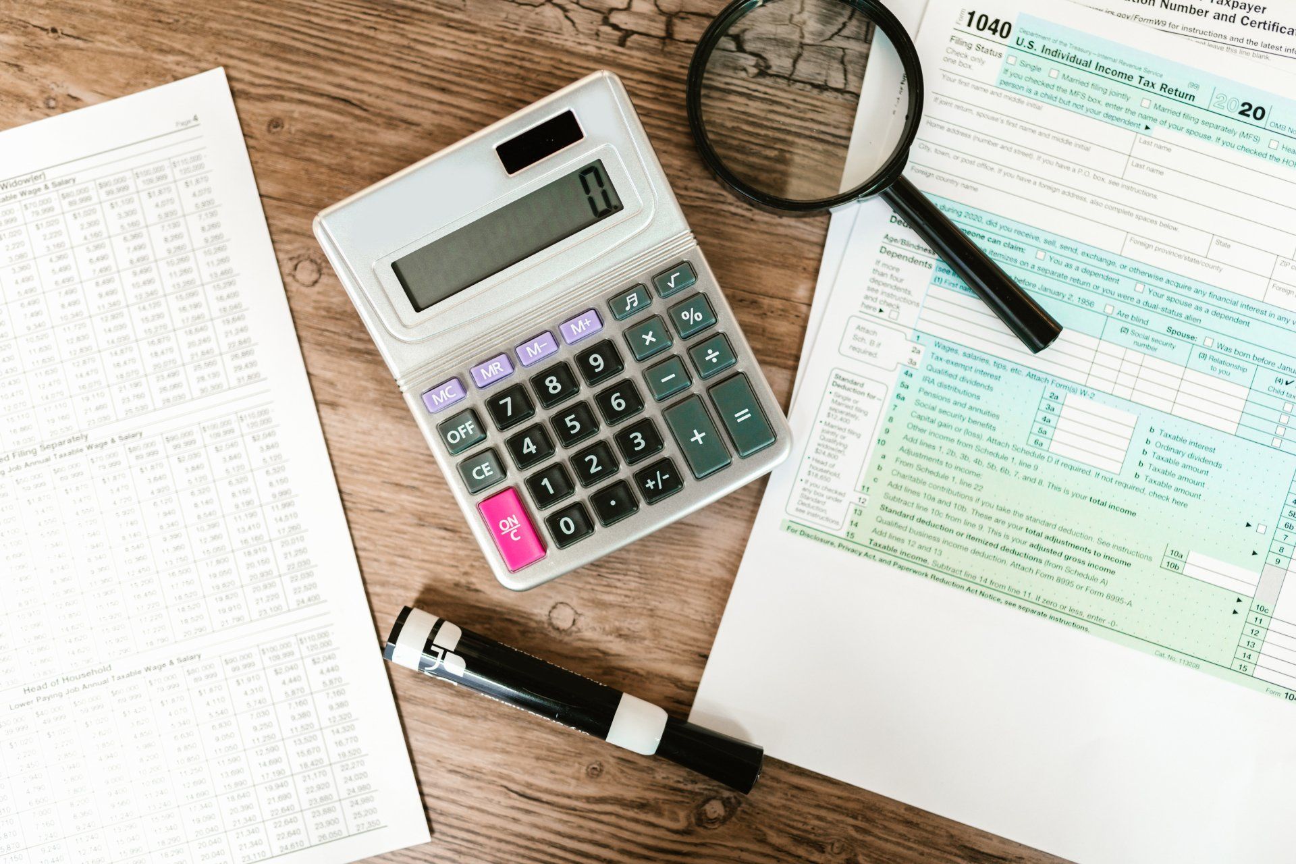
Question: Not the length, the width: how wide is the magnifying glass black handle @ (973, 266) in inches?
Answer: 0.5 inches.

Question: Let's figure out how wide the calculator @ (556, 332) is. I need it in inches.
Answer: 4.3 inches.

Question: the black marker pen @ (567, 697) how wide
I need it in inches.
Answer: 0.7 inches.

